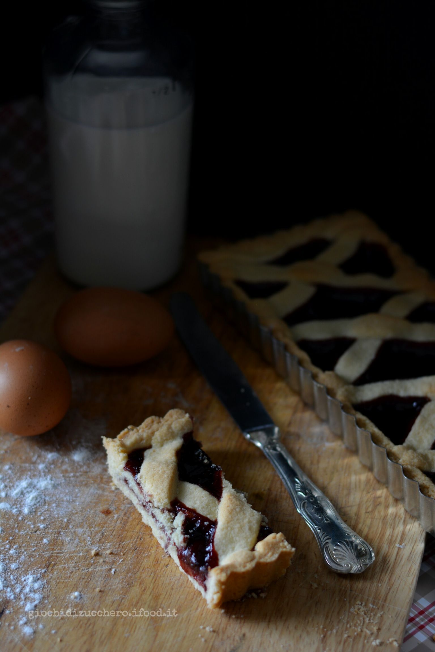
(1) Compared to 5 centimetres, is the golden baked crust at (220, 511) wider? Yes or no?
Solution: No.
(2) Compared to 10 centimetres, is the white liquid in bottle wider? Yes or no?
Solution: No.
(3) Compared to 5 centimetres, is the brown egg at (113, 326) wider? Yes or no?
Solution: No.
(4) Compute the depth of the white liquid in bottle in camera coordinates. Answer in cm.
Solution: I'd say 48.3 centimetres.
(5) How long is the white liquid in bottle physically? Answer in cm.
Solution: close to 10.3 centimetres
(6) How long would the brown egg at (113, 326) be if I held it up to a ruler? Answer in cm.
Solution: It's 5.7 centimetres long.
